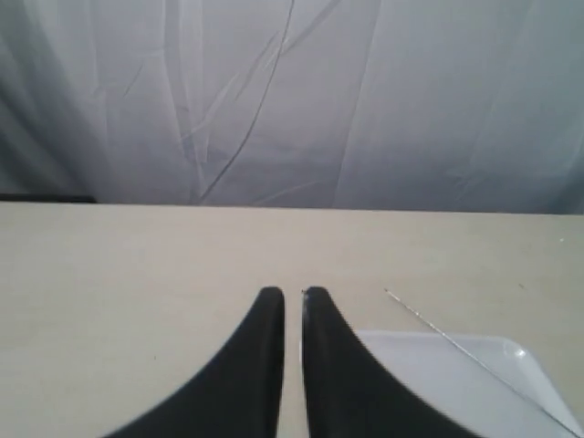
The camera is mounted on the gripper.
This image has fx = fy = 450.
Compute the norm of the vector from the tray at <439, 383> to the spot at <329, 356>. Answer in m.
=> 0.419 m
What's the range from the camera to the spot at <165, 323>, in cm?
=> Close to 45.8 cm.
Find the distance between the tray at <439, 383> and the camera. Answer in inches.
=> About 17.6 in from the camera.
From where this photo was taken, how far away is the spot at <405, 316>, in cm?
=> Somewhere near 52.9 cm.
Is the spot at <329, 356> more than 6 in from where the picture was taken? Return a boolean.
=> false
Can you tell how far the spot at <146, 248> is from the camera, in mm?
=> The camera is 554 mm from the spot at <146, 248>.
